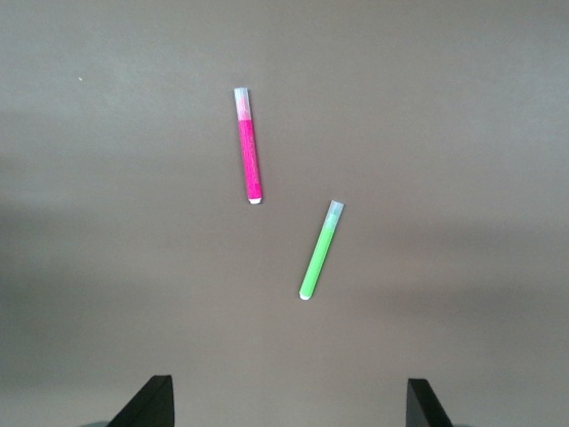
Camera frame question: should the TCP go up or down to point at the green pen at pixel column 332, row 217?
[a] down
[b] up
[b] up
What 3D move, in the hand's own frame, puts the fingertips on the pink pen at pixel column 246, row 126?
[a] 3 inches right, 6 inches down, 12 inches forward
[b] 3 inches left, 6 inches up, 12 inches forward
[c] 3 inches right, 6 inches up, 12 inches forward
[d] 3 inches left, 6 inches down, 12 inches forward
[b] 3 inches left, 6 inches up, 12 inches forward
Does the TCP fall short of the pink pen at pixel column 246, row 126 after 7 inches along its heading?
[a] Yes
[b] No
[a] Yes
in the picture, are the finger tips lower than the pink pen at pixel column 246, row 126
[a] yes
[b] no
[a] yes
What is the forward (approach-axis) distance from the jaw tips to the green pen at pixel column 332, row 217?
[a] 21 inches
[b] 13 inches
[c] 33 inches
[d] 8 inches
[b] 13 inches
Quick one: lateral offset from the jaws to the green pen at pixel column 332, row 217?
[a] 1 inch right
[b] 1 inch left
[a] 1 inch right
